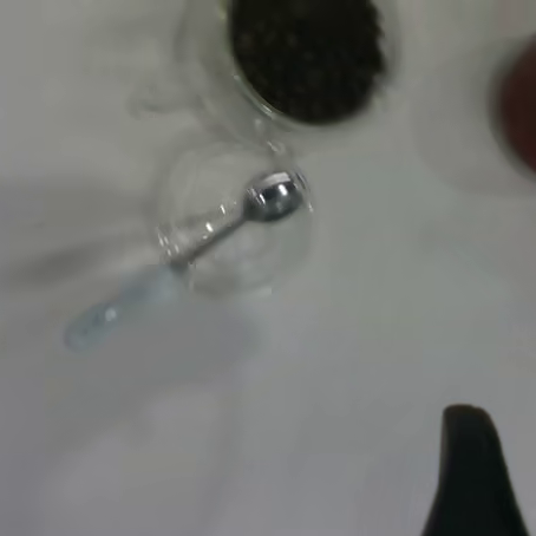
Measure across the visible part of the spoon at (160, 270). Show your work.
Real span ≈ 15.3 cm
Edges: (63, 334), (302, 177)
Span in pixels = √((302 - 63)² + (334 - 177)²) = 286 px
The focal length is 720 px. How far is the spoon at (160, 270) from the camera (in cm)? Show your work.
Depth = focal length × real span / span in pixels = 720 × 15.3 / 286 = 38.5 cm
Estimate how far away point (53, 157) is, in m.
0.370
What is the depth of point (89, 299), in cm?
38.0
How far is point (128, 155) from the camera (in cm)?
38.2
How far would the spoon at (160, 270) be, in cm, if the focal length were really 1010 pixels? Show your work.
Depth = focal length × real span / span in pixels = 1010 × 15.3 / 286 = 54.0 cm
